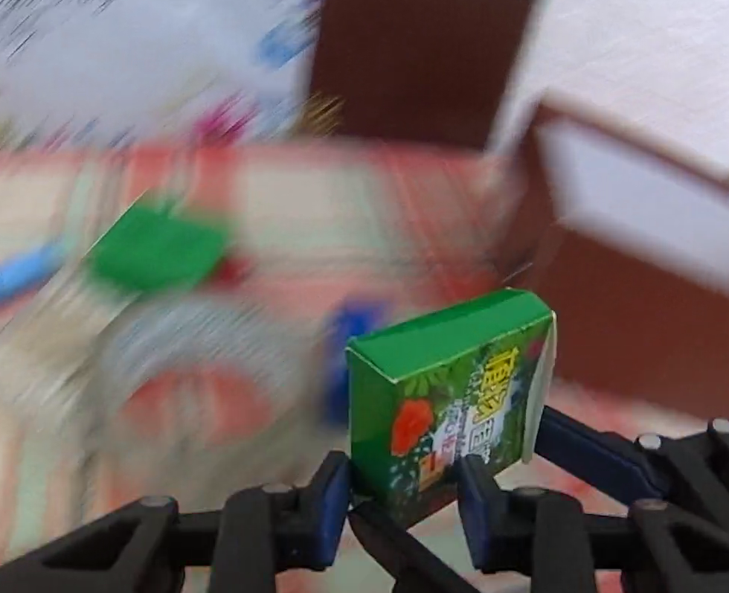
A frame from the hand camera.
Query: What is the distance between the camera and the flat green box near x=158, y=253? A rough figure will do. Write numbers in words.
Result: Two hundred fifty-five millimetres.
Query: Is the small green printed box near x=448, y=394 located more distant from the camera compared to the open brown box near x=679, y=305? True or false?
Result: False.
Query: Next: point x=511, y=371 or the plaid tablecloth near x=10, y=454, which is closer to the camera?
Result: Point x=511, y=371.
